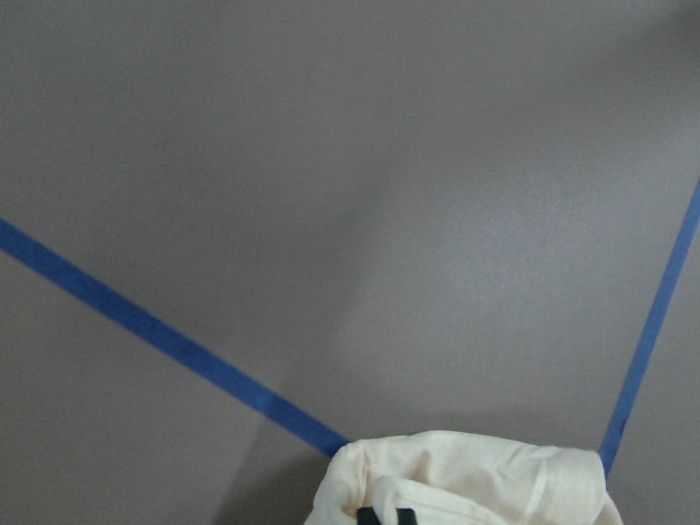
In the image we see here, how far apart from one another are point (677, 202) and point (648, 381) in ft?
0.36

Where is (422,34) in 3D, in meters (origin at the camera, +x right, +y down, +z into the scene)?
(0.039, -0.124, 0.273)

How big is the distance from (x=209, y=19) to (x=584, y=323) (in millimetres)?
242

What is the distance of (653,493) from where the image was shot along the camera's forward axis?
25.9 cm

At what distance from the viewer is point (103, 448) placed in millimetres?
195

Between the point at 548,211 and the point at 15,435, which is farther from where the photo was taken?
the point at 548,211

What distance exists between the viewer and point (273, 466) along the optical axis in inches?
8.28

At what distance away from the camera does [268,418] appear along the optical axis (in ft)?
0.70

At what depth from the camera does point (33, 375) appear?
0.19m

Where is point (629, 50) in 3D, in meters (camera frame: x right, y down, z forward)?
(0.172, -0.133, 0.313)

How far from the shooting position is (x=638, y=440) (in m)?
0.26

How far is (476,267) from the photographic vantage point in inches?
10.08

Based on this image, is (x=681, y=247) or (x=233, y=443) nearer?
(x=233, y=443)

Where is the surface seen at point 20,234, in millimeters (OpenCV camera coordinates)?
(-131, -12, 202)

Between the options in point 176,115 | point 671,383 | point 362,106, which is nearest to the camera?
point 176,115

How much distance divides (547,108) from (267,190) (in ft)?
0.55

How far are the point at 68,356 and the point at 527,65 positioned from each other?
0.898ft

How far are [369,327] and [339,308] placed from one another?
0.053ft

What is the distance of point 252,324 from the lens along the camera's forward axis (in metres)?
0.22

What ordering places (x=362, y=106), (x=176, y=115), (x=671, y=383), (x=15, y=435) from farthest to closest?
(x=671, y=383) > (x=362, y=106) > (x=176, y=115) > (x=15, y=435)

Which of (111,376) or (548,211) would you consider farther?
(548,211)

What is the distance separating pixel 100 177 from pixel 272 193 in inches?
2.87

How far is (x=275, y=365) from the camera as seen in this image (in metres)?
0.22
